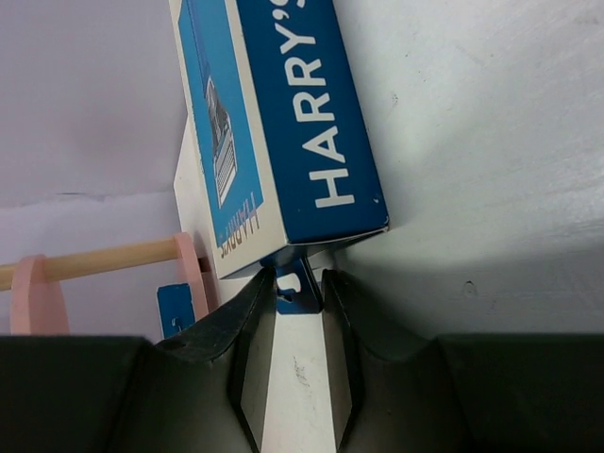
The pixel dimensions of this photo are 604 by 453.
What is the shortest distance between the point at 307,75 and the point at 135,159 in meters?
0.500

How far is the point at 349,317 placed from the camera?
92 mm

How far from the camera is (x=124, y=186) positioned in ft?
2.085

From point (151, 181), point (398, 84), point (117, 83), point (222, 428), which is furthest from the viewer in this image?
point (151, 181)

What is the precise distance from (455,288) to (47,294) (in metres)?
0.485

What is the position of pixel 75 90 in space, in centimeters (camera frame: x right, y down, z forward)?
(-21.5, -12.9, 35.1)

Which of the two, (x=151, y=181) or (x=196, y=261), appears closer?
(x=196, y=261)

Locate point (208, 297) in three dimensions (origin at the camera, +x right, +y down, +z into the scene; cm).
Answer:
(-11.1, 8.8, 44.9)

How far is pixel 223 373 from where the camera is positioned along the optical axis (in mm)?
62

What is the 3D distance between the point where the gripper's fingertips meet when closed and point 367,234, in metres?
0.047

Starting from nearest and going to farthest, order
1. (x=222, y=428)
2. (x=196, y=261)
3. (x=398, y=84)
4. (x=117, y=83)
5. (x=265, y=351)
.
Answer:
(x=222, y=428)
(x=398, y=84)
(x=265, y=351)
(x=117, y=83)
(x=196, y=261)

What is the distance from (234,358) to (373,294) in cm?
6.5

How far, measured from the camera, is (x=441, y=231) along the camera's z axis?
0.303 feet

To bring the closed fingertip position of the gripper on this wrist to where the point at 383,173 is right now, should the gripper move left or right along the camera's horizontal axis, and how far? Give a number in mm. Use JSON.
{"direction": "right", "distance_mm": 28}

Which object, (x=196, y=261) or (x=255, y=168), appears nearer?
(x=255, y=168)

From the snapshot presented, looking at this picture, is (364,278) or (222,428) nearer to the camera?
(222,428)

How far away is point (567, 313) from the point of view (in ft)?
0.219

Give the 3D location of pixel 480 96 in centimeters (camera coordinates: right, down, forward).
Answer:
(3.8, -2.7, 7.7)

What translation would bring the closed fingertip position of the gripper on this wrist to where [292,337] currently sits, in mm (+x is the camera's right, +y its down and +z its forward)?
(-1, 43, 56)

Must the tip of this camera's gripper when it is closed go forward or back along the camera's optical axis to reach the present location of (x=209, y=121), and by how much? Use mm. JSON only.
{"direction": "forward", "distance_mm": 23}

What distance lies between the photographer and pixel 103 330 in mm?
624

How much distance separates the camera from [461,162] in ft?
0.274

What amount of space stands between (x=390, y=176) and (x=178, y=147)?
1.596ft

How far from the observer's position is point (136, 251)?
470 mm

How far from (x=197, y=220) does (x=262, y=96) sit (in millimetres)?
384

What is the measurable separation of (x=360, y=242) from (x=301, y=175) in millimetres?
37

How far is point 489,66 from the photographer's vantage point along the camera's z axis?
2.91 inches
